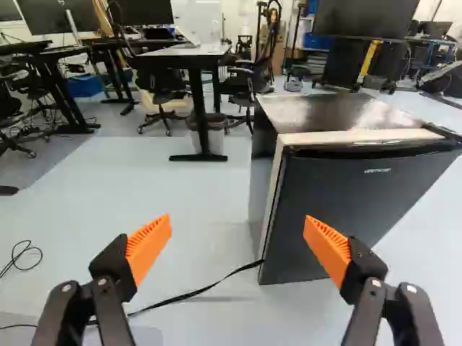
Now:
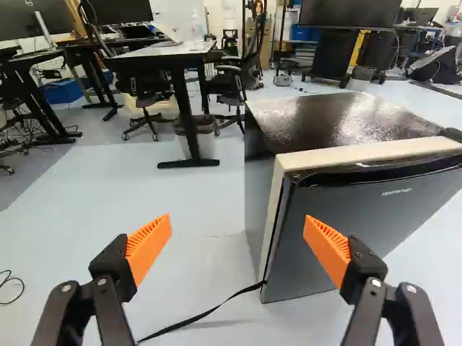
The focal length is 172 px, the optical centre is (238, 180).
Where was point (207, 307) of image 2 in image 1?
[207, 283]
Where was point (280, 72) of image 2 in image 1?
[291, 78]
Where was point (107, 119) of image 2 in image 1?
[124, 113]
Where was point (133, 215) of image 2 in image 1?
[145, 200]
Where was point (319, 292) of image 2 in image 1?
[314, 278]
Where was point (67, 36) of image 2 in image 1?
[92, 34]
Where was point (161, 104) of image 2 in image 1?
[175, 102]
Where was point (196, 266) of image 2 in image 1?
[201, 248]
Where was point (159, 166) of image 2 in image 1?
[170, 159]
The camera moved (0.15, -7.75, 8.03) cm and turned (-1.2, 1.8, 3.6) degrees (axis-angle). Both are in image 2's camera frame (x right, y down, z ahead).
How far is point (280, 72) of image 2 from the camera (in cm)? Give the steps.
Same point in image 1: (291, 78)
Lens distortion: small
Without the rotation = (291, 78) rotated by (1.2, -1.8, -3.6) degrees = (279, 71)
Parallax in x = 279 - 280 = -1 px, too small to triangulate
Depth by eye ≈ 393.4 cm
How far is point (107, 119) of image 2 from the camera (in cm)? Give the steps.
Same point in image 1: (124, 113)
Lens distortion: small
Without the rotation = (124, 113) rotated by (1.2, -1.8, -3.6) degrees = (111, 115)
Parallax in x = 111 - 107 = 4 px, too small to triangulate
Depth by eye ≈ 251.6 cm
